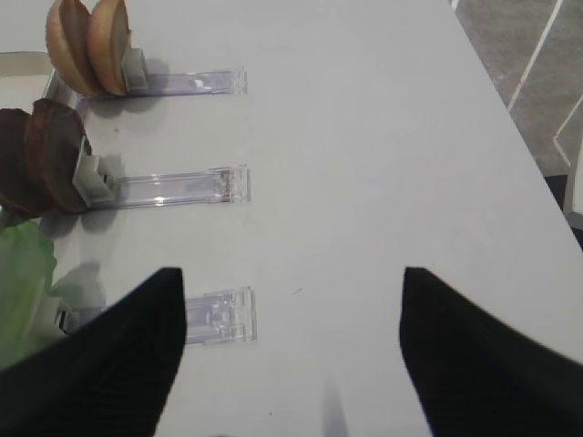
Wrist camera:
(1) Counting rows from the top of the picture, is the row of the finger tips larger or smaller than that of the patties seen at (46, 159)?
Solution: larger
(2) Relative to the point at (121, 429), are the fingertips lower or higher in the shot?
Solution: higher
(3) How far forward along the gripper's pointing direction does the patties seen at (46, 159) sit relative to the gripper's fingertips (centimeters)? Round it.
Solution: 18 cm
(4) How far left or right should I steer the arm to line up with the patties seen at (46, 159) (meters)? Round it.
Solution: left 0.16 m
